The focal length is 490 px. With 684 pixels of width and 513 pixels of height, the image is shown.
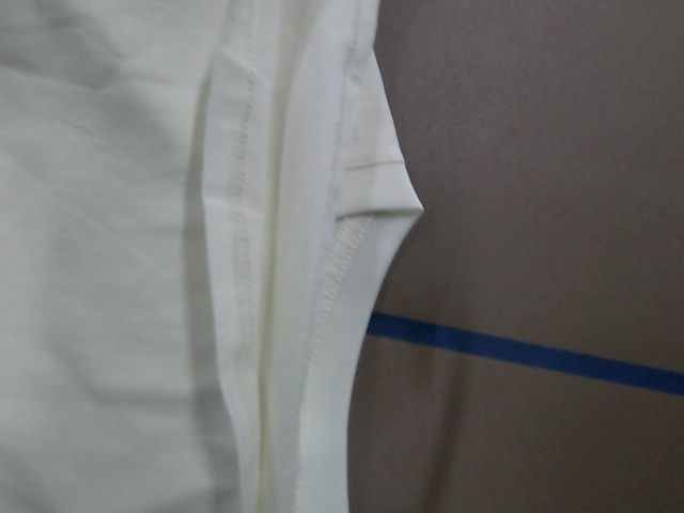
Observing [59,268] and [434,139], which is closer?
[59,268]

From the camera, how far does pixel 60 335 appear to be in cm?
19.0

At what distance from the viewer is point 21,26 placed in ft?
0.641

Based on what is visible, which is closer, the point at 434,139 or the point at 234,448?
the point at 234,448

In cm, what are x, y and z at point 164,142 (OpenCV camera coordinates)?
(-7.2, -4.5, 19.9)

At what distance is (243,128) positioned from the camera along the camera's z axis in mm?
202

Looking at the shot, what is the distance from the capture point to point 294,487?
18.9cm

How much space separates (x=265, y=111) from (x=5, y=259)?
0.116 meters

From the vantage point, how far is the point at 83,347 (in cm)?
19.1

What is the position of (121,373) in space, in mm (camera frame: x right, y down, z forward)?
(-86, 46, 191)

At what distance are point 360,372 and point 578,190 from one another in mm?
128

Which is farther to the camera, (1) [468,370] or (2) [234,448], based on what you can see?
(1) [468,370]

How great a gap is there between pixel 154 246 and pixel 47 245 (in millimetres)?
40

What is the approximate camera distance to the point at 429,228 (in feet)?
0.708

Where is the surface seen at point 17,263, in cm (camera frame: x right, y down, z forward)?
(-12.6, 0.3, 19.1)

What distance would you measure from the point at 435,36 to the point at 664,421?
20.1 cm

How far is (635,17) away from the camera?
0.765 feet

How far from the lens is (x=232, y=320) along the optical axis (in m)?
0.193

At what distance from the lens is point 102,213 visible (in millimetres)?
195

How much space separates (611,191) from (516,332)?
0.260 feet

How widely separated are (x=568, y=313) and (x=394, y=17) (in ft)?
0.502
